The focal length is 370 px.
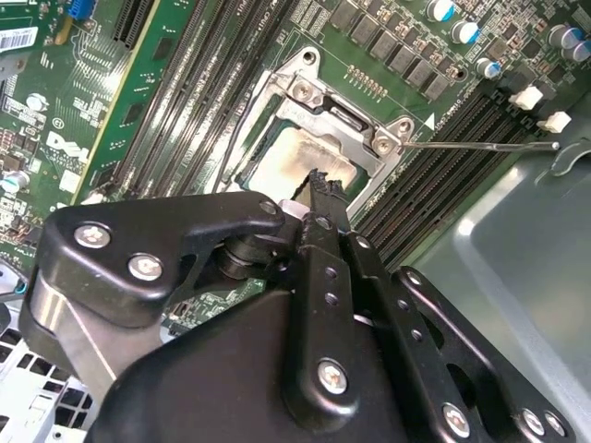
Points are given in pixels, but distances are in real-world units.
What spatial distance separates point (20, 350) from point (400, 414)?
270mm

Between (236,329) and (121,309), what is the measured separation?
21 mm

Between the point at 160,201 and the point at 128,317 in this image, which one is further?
the point at 160,201

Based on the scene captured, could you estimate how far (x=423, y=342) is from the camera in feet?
0.269

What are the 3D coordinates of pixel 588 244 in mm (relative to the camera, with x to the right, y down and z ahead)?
(118, 10, 145)

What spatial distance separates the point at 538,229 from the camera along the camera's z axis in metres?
0.167

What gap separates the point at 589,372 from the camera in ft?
0.409

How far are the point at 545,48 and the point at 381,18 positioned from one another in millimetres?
76

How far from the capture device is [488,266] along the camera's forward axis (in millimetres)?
180

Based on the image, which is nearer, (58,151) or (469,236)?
(58,151)

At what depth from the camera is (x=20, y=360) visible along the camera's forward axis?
0.778 ft

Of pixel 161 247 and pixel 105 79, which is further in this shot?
pixel 105 79

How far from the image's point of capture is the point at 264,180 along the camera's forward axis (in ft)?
0.593

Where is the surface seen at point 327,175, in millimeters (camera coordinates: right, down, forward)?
(17, -22, 180)

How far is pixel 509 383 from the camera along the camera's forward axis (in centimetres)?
8.8

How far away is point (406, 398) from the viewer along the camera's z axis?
70 millimetres

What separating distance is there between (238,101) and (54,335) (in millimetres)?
123

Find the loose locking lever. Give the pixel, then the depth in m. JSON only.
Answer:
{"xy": [480, 144], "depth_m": 0.180}
